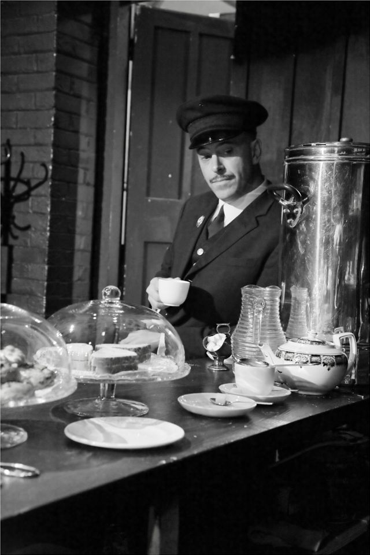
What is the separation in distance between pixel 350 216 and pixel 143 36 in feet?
7.12

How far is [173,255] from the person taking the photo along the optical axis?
8.32 ft

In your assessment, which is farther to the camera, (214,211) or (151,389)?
(214,211)

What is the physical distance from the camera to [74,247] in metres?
3.48

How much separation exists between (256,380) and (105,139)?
2.45 m

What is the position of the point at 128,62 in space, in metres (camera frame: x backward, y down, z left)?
(-3.49, -1.14, 0.30)

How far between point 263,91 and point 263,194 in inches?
28.8

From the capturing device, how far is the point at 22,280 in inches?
133

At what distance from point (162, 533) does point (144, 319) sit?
460 mm

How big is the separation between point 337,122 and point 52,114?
1.42 m

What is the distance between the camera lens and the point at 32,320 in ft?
3.85

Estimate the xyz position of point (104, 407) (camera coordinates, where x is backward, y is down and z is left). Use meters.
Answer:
(-1.24, 0.24, 0.15)

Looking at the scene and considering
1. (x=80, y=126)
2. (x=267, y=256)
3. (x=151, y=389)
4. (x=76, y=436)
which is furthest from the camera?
(x=80, y=126)

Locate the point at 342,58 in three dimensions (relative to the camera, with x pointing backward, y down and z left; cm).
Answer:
(-263, -87, -63)

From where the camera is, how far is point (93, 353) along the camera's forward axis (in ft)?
3.96

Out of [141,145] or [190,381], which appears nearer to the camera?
[190,381]

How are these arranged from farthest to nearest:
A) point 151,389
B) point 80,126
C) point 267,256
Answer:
point 80,126, point 267,256, point 151,389

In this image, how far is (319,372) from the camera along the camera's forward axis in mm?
1459

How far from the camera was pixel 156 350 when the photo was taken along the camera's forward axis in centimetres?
135

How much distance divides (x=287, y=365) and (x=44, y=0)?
2595 mm

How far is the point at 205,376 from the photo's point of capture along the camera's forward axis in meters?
1.64

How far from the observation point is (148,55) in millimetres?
3445

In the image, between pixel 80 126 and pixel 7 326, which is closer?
pixel 7 326
